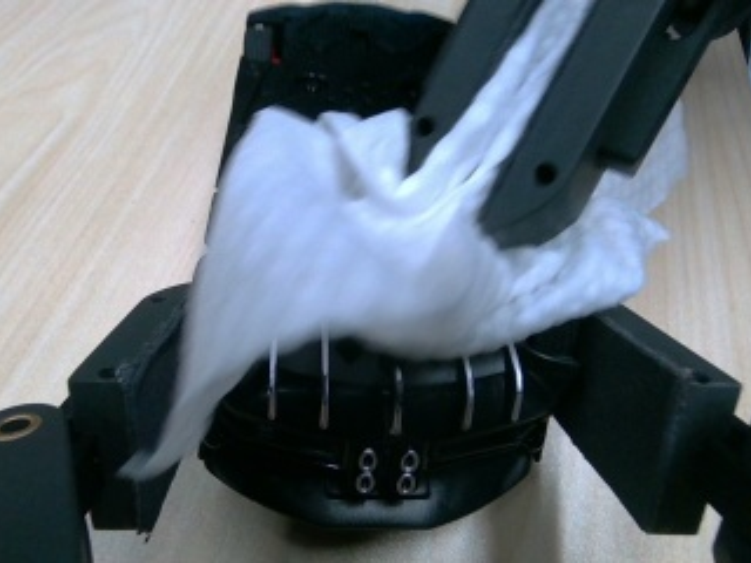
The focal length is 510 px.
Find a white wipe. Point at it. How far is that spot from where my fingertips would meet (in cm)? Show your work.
Where the fingertips would meet: pixel (371, 315), depth ≈ 11.4 cm
White wipe: pixel (350, 252), depth ≈ 6.8 cm
Forward = object depth - fingertip depth = 6.8 - 11.4 = -4.6 cm
Right of the fingertips ≈ -0.7 cm
Down from the fingertips ≈ -1.1 cm
Straight-line distance = sqrt(forward^2 + right^2 + down^2) = sqrt((-4.6)^2 + (-0.7)^2 + (-1.1)^2) = 4.8 cm
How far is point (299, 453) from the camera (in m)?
0.08
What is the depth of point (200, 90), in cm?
18.4
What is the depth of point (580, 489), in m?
0.10
